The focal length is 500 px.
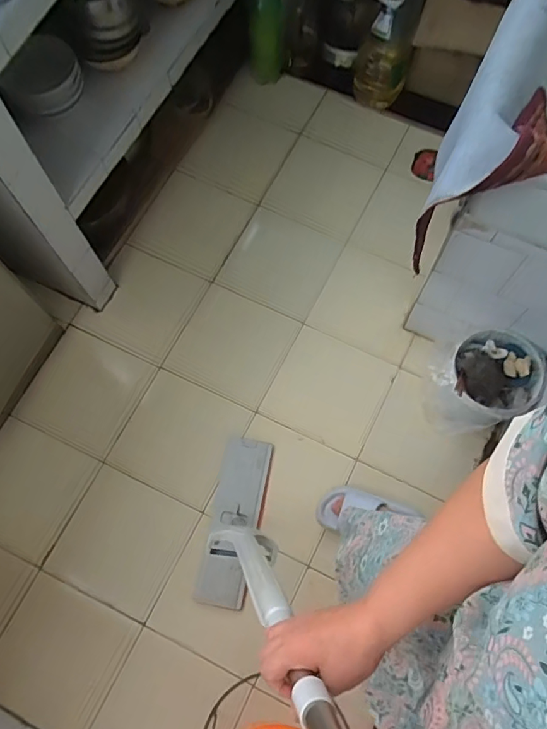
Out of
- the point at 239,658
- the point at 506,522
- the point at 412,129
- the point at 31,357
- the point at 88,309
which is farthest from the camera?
the point at 412,129

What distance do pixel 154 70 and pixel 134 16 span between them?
112 millimetres

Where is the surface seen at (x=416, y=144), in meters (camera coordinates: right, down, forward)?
(0.465, -0.690, 1.695)

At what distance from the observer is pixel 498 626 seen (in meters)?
0.257

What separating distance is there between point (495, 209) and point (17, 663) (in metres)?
1.405

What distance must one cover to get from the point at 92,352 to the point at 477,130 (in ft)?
3.715

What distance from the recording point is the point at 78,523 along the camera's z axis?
1270 mm

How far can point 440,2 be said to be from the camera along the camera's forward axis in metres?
1.475

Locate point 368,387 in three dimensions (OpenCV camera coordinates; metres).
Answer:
(0.267, 0.081, 1.389)

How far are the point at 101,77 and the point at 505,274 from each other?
1056 mm

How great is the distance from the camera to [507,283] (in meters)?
1.088

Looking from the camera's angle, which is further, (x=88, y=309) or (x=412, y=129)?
(x=412, y=129)

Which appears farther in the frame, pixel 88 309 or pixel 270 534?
pixel 88 309

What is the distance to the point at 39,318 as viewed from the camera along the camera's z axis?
1.292 m

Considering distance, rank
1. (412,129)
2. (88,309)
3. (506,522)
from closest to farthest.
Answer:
(506,522) < (88,309) < (412,129)

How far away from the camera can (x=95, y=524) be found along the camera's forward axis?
1282 millimetres

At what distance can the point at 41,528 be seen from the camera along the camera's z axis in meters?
1.246

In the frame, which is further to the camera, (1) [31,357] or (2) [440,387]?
(1) [31,357]

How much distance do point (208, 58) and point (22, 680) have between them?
5.749ft

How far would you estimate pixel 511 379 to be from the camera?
116.2cm

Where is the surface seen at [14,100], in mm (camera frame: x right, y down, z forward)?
(-579, -573, 1204)

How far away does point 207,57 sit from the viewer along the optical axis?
1.595 meters

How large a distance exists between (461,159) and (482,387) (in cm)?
53.3
